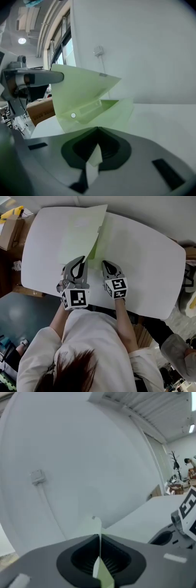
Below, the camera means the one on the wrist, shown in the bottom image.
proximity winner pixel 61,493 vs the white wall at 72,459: Pixel 61,493.
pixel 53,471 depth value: 46.4 cm.
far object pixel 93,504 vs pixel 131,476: Pixel 131,476.
